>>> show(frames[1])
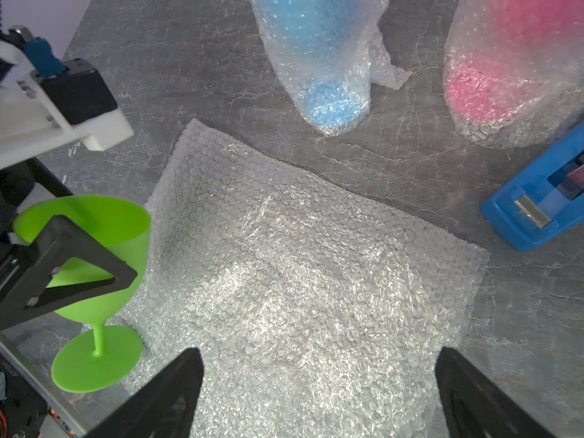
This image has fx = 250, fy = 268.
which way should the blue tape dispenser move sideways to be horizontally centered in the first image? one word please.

left

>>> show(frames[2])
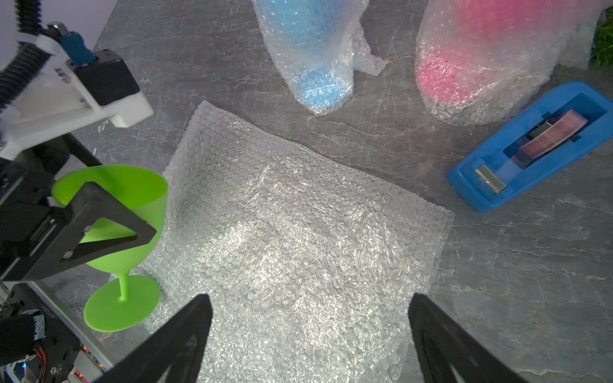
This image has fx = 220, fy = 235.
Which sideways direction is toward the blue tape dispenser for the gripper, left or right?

right

